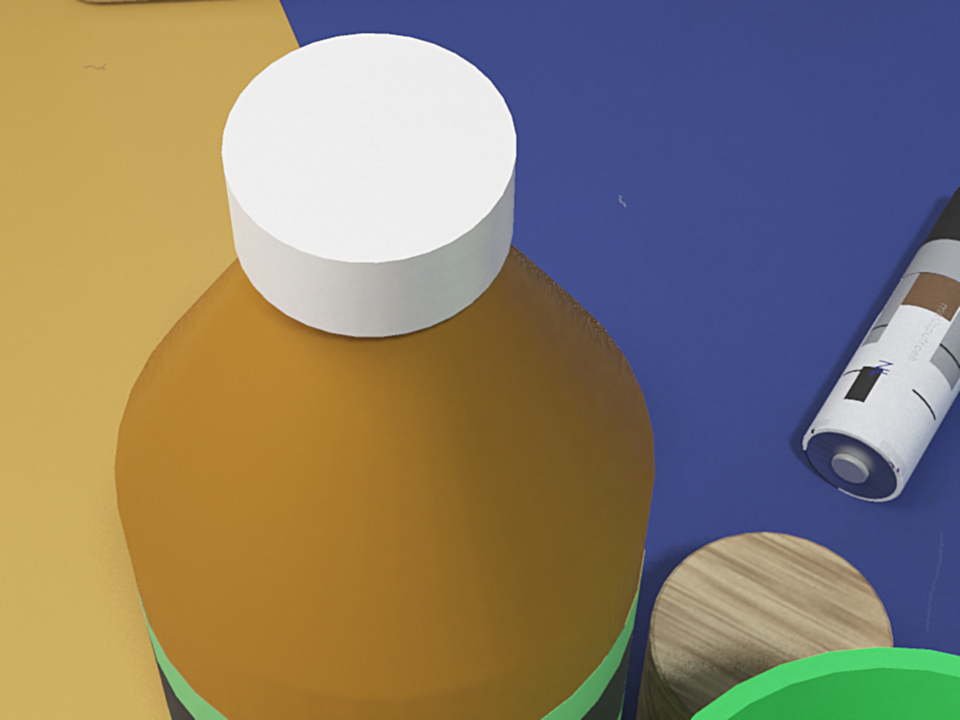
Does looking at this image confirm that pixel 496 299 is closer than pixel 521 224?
Yes

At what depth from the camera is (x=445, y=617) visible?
255 mm

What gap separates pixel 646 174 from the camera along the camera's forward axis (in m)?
0.477

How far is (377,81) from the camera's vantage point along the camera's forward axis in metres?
0.232

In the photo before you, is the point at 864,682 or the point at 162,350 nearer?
the point at 162,350

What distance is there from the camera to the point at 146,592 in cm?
27.3

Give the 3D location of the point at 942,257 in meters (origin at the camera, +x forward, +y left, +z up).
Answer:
(0.440, -0.092, 0.020)

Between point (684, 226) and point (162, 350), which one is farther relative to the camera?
point (684, 226)

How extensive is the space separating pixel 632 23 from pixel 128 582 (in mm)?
174

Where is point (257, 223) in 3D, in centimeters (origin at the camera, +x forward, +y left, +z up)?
(22.2, 2.2, 1.4)

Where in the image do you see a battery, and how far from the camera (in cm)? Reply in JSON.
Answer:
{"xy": [896, 377], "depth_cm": 42.3}

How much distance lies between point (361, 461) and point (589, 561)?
0.035 meters

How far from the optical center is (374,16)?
0.501 meters

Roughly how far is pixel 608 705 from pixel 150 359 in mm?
78

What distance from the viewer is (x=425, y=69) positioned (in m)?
0.233

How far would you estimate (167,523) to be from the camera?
0.262 metres

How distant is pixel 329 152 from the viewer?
0.227 metres

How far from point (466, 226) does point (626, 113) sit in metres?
0.270
